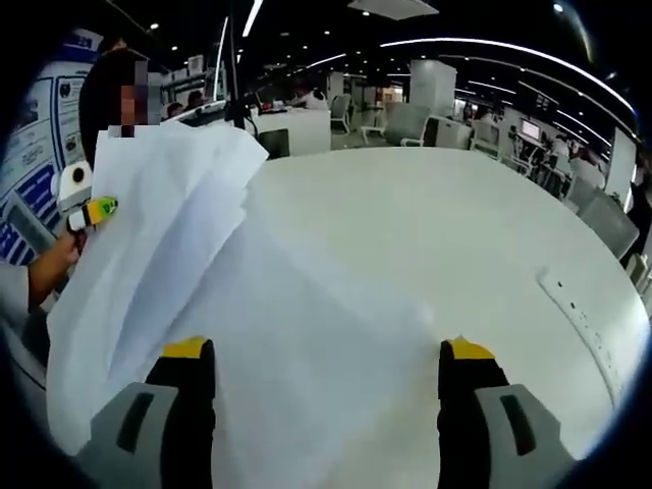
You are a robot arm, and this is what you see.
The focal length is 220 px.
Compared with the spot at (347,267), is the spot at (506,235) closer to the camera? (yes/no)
no

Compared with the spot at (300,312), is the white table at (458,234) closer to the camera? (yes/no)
no

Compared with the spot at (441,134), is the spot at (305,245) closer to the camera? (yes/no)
yes

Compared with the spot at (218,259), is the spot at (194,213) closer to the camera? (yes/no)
yes

